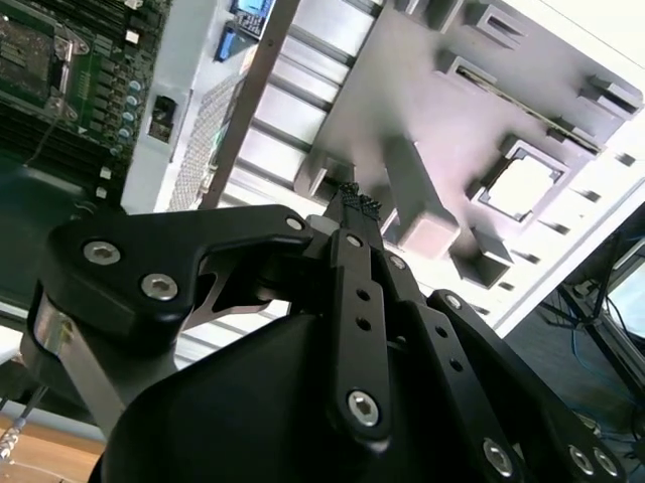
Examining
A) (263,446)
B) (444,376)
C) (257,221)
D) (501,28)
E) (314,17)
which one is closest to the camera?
(263,446)

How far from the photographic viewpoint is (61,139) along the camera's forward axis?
33.2 centimetres

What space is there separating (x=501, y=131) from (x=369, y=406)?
1.066 feet

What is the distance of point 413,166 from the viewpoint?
0.29 meters

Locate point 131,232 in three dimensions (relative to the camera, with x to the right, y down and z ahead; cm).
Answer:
(-3.9, -0.1, 8.2)

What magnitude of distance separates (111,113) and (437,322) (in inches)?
12.69

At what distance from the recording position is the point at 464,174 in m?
0.35

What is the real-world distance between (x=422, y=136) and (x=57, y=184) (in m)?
0.32

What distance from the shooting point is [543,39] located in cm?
29.4

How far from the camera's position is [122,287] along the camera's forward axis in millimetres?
69

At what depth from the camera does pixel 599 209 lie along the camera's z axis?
374 mm

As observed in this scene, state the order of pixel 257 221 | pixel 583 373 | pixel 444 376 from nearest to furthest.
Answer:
pixel 444 376, pixel 257 221, pixel 583 373

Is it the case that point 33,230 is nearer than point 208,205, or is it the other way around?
point 33,230

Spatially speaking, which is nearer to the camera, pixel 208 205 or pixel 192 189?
pixel 192 189

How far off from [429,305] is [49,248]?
0.310 ft

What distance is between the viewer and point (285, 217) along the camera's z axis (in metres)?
0.12

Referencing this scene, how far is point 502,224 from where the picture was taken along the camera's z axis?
0.38 meters

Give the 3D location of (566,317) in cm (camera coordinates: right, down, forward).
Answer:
(69.8, 22.1, 112.3)

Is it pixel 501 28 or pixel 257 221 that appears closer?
pixel 257 221

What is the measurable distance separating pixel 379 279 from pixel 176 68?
11.8cm

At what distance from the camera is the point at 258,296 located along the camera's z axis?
0.11 metres

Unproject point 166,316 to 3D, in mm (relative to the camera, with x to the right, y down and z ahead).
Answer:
(-27, 13, 69)

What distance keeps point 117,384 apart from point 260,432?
26mm
